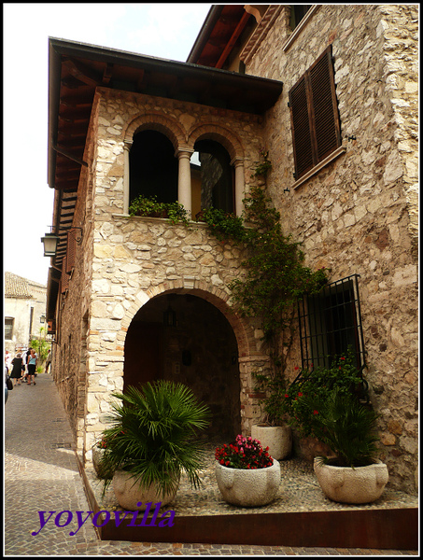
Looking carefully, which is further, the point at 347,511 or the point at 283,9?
the point at 283,9

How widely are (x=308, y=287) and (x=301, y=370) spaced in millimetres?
1203

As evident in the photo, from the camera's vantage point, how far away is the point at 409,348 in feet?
14.4

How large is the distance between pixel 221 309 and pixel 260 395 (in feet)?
5.02

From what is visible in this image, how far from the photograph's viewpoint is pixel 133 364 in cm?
898

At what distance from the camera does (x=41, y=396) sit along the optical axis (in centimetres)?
1582

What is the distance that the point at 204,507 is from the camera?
4.07m

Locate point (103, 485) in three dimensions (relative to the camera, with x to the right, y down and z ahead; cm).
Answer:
(-126, 239, 484)

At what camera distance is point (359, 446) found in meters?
4.19

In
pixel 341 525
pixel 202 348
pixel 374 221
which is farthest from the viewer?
pixel 202 348

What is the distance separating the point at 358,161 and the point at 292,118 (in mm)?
2016

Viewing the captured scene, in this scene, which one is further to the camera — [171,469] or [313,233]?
[313,233]

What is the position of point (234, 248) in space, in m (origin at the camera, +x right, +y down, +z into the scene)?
(0.40, -0.54, 7.17)

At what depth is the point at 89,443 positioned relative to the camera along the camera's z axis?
19.3 feet

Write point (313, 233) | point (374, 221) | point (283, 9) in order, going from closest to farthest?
point (374, 221), point (313, 233), point (283, 9)

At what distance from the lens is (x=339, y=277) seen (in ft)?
18.5

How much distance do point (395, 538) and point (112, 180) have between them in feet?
19.5

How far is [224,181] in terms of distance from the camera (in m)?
8.56

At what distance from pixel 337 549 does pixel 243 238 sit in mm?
4580

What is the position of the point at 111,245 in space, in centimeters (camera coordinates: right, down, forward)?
(-155, -53, 647)

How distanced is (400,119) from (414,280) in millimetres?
1880

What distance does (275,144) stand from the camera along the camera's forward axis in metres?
7.46

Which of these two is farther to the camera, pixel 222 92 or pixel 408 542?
pixel 222 92
